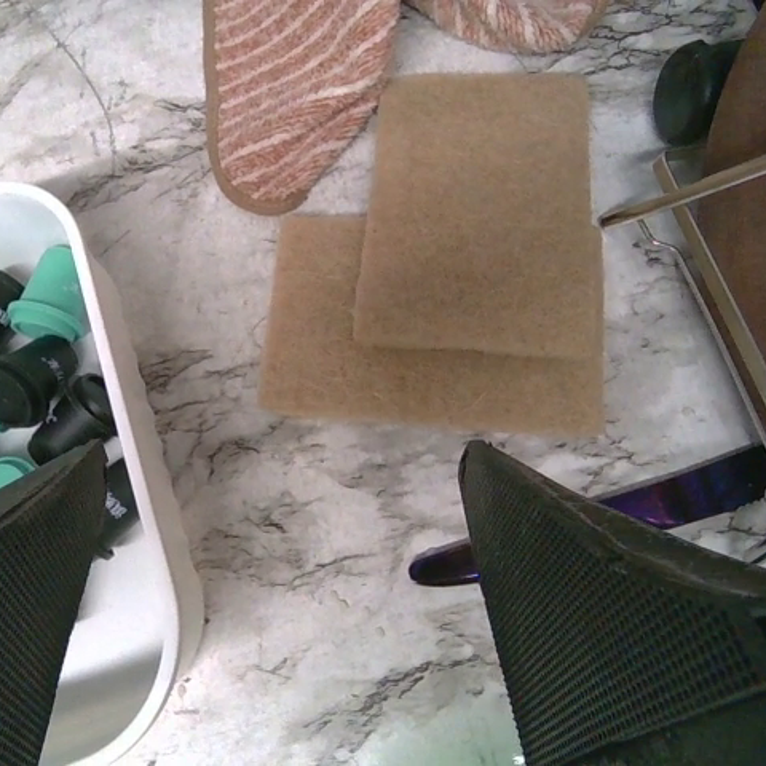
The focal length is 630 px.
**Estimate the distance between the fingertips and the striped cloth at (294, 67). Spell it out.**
twenty-five centimetres

